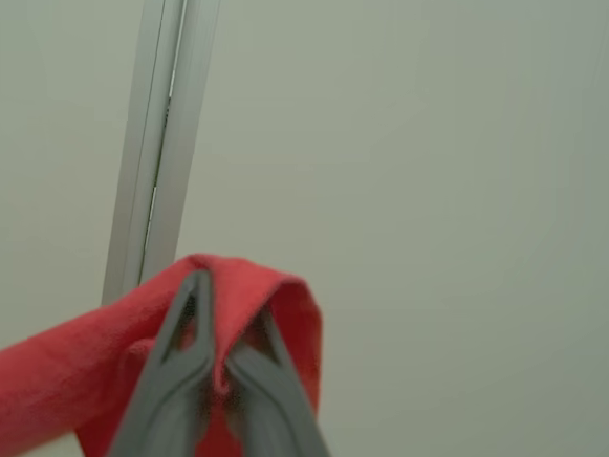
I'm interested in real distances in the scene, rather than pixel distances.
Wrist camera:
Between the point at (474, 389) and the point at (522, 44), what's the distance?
34.3 centimetres.
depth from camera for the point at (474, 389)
55.9 centimetres.
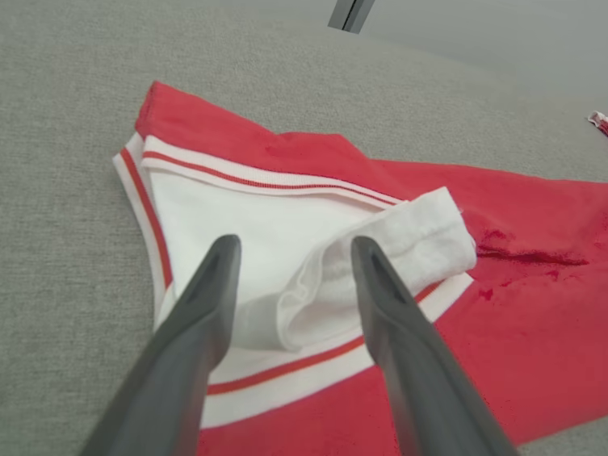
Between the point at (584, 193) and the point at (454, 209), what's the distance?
18.6 centimetres.
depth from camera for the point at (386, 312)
8.2 centimetres.
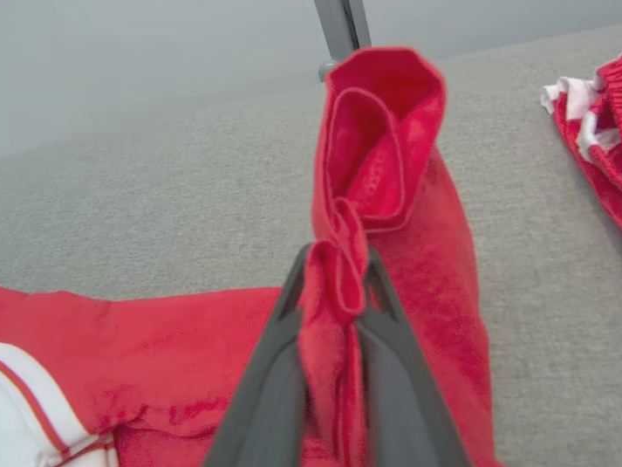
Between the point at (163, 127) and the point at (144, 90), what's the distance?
38.2 centimetres.
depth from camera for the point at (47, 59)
71.3 centimetres.
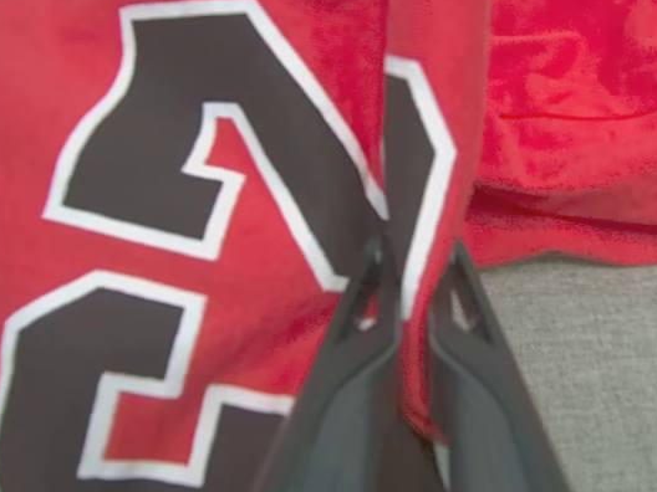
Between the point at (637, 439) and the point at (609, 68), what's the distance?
9.7 centimetres.
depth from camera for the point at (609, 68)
15.5 centimetres.
